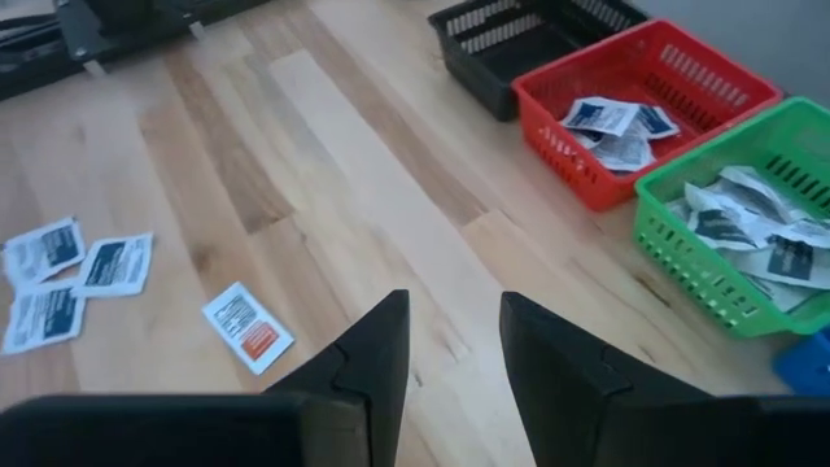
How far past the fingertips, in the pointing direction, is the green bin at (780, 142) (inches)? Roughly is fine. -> Around 8in.
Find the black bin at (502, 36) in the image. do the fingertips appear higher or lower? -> Lower.
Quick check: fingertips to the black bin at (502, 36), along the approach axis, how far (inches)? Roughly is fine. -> Around 14in.
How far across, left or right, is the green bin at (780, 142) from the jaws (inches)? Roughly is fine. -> Right 10in.
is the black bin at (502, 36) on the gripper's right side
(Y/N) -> Y.
